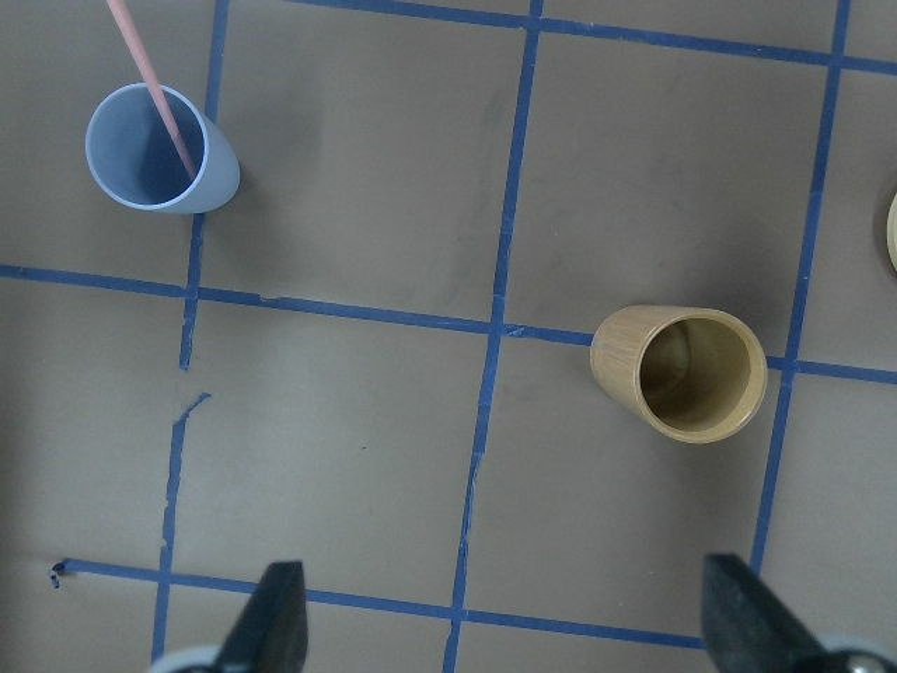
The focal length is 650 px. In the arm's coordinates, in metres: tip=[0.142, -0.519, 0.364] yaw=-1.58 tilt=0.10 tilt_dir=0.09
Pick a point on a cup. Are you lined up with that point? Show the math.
Cup: pixel (159, 147)
Where the gripper would land: (473, 403)
Gap right in the picture ≈ -0.230 m
Gap up in the picture ≈ 0.199 m
Picture right, in the arm's axes = (cos(yaw), sin(yaw)) = (cos(-1.58), sin(-1.58)) = (-0.009, -1.000)
Picture up, in the arm's axes = (-sin(yaw), cos(yaw)) = (1.000, -0.009)
Move = gap right * picture right + gap up * picture up = -0.230 * (-0.009, -1.000) + 0.199 * (1.000, -0.009) = (0.201, 0.228) m
Target = tip + move = (0.142, -0.519) + (0.201, 0.228) = (0.343, -0.291) m
Length of the move = sqrt(0.201^2 + 0.228^2) = 0.304 m
Lined up (within 0.02 m)? 0.304 >= 0.02, so no
